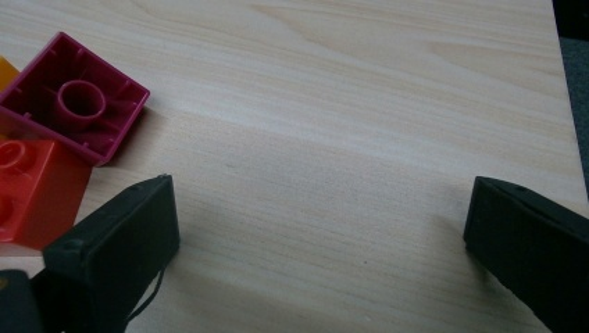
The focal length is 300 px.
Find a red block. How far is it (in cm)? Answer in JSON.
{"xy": [43, 172], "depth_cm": 8.7}
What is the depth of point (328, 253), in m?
0.096
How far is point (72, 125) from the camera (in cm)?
10.0
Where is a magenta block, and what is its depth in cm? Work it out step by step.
Location: (72, 101)
Opposite edges: (48, 137), (101, 59)
Apparent size = sqrt((101 - 48)^2 + (137 - 59)^2) = 94 px
True size ≈ 3.2 cm
Distance from the camera = focal length * true size / apparent size = 300 * 3.2 / 94 = 10.2 cm
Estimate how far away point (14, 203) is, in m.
0.082
